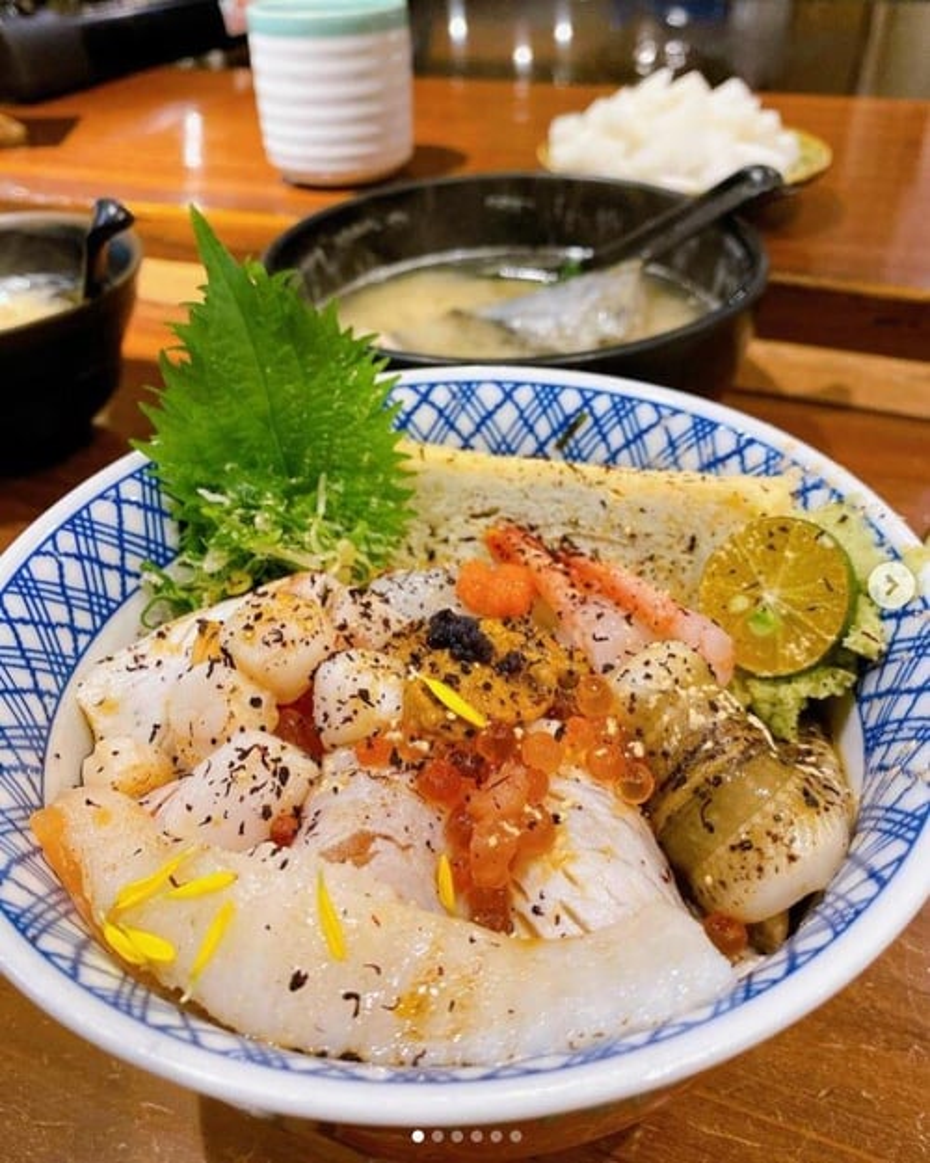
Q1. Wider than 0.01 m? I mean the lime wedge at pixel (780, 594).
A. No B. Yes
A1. B.

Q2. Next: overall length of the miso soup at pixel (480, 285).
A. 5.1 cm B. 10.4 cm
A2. B.

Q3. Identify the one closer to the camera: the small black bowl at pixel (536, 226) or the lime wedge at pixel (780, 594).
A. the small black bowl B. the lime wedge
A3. B.

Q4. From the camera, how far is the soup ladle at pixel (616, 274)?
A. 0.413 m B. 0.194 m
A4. A.

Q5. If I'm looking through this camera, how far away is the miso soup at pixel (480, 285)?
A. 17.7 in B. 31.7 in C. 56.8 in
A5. A.

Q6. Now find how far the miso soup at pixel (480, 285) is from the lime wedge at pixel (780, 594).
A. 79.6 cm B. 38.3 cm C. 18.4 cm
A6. C.

